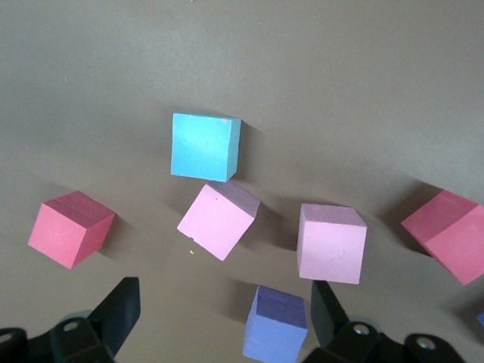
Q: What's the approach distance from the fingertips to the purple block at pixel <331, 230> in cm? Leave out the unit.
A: 12.4
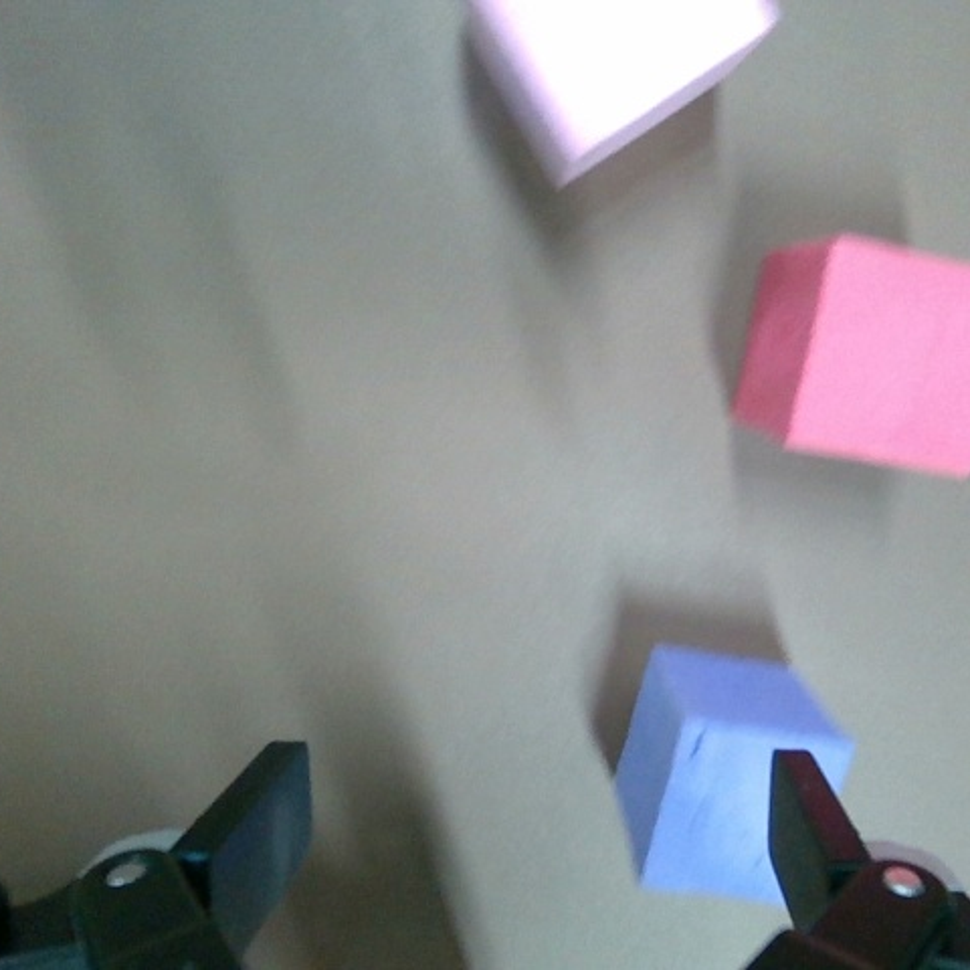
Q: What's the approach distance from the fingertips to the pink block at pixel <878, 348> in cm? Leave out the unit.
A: 6.6
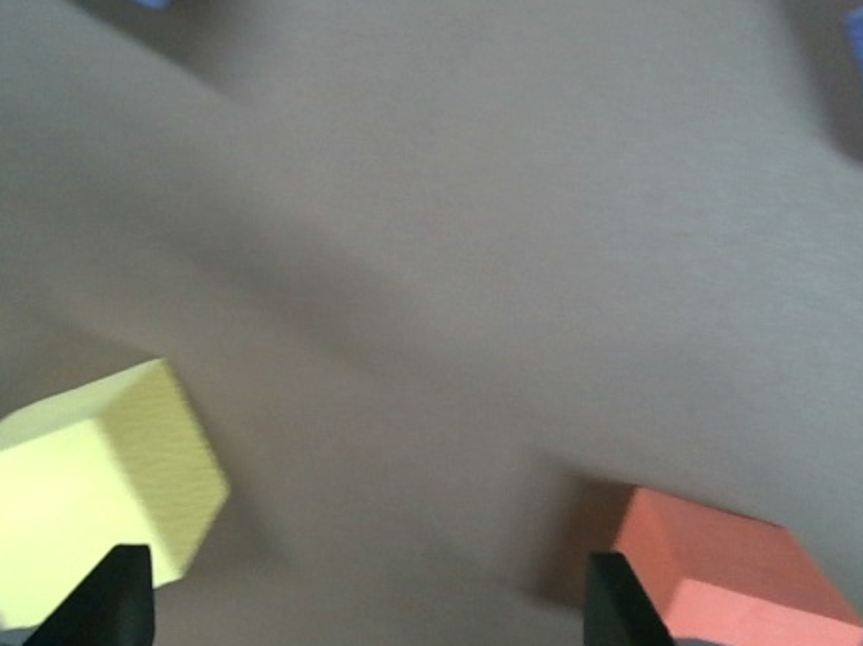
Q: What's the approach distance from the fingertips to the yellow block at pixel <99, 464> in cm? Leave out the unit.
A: 6.0
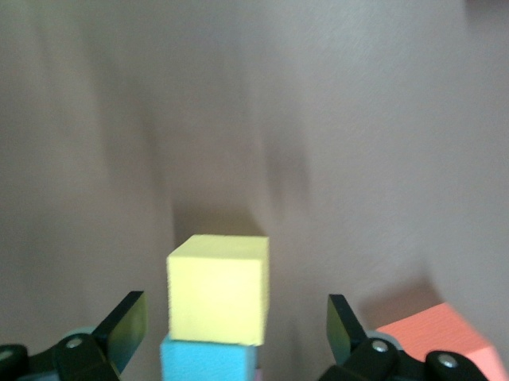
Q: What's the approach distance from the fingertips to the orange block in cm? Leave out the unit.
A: 5.2
